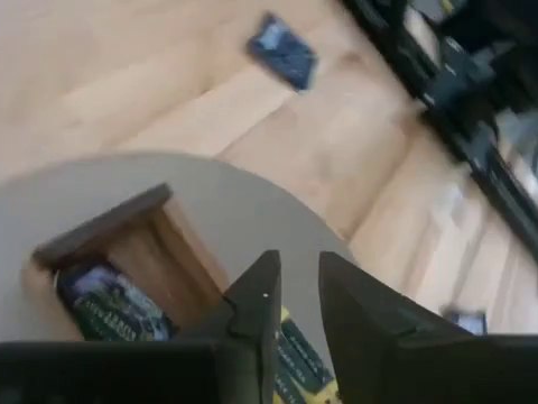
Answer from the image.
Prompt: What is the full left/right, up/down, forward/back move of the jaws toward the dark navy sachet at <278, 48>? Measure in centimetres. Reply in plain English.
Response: The displacement from the fingertips to the dark navy sachet at <278, 48> in the end-effector frame is 0.2 cm to the left, 7.4 cm up and 29.9 cm forward.

